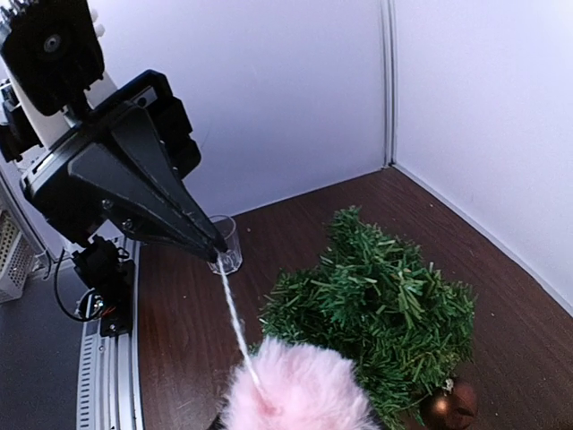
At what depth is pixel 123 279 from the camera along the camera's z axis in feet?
1.75

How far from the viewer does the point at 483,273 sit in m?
0.47

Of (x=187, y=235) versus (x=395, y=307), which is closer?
(x=187, y=235)

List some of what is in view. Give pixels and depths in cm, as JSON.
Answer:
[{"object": "pom-pom", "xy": [300, 390], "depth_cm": 5.5}, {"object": "tree", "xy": [385, 296], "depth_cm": 18.0}]

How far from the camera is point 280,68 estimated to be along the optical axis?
632 mm

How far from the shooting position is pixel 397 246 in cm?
18.5

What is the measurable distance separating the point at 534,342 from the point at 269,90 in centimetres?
71.8

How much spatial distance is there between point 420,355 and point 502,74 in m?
0.51

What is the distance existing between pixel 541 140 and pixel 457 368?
39.8cm

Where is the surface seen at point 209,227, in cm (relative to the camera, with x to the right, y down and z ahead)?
(-3.3, 0.6, 12.2)

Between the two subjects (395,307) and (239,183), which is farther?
(239,183)

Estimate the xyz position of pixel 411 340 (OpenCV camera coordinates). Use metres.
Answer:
(0.086, 0.091, 0.193)

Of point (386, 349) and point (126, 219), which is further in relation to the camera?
point (386, 349)

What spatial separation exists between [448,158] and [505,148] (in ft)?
0.56

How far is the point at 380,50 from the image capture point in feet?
2.23

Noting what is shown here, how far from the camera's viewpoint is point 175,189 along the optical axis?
0.396 ft

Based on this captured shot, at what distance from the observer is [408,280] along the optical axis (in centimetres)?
16.6

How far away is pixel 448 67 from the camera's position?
538mm
